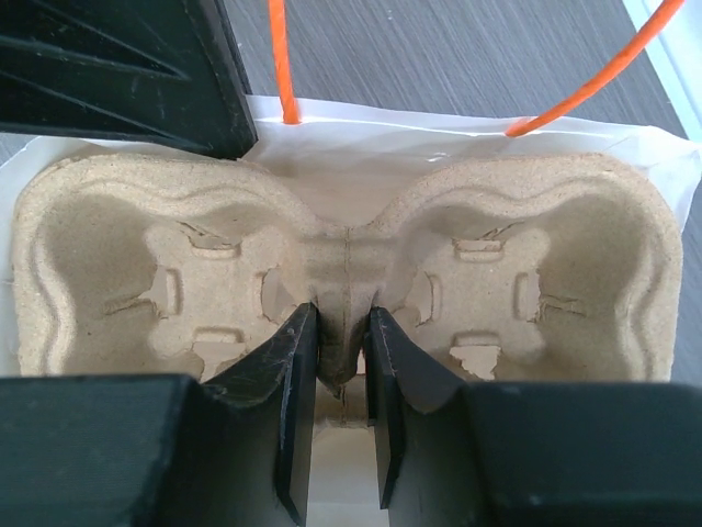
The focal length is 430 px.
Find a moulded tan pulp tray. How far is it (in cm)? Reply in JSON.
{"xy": [520, 268], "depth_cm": 16.6}
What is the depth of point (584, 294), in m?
0.150
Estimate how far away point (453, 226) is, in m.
0.148
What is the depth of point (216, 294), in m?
0.169
